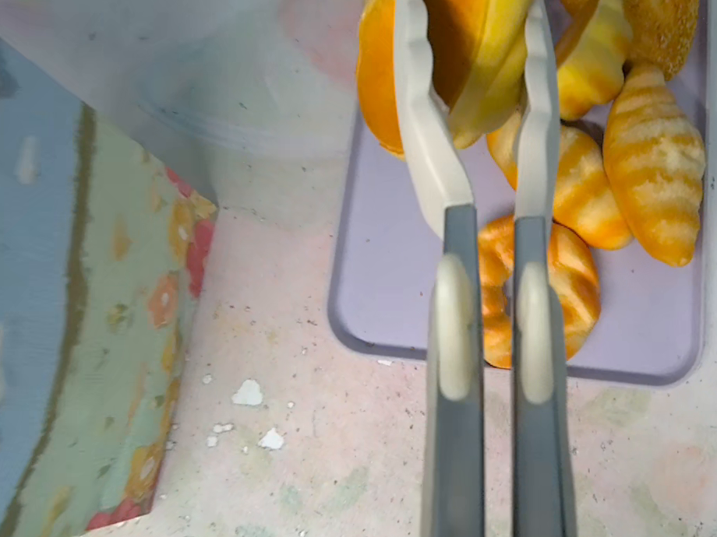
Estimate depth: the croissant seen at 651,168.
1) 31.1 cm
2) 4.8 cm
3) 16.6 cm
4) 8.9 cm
1) 31.1 cm
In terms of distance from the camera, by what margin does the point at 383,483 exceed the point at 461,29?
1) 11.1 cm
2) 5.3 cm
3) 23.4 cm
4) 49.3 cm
3) 23.4 cm
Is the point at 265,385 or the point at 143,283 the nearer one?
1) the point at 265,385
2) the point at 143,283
2) the point at 143,283
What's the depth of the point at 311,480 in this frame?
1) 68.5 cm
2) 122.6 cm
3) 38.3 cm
3) 38.3 cm
